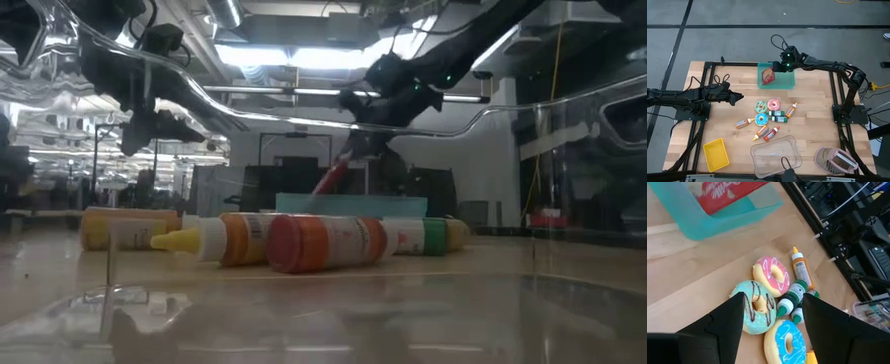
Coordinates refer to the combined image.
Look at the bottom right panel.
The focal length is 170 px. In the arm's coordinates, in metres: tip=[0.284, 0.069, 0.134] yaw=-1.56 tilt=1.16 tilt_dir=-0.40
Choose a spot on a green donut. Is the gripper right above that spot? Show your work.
Green donut: at (756, 307)
Where the gripper would land: (682, 343)
Gap right in the picture ≈ 0.094 m
Gap up in the picture ≈ 0.066 m
Picture right, in the arm's axes = (cos(yaw), sin(yaw)) = (cos(-1.56), sin(-1.56)) = (0.011, -1.000)
Picture up, in the arm's axes = (-sin(yaw), cos(yaw)) = (1.000, 0.011)
Move = gap right × picture right + gap up × picture up = 0.094 × (0.011, -1.000) + 0.066 × (1.000, 0.011) = (0.067, -0.093) m
New position = tip + move = (0.284, 0.069) + (0.067, -0.093) = (0.351, -0.024) m
Length of the move = √(0.067² + (-0.093)²) = 0.115 m
Lined up (within 0.02 m)? 0.115 ≥ 0.02, so no
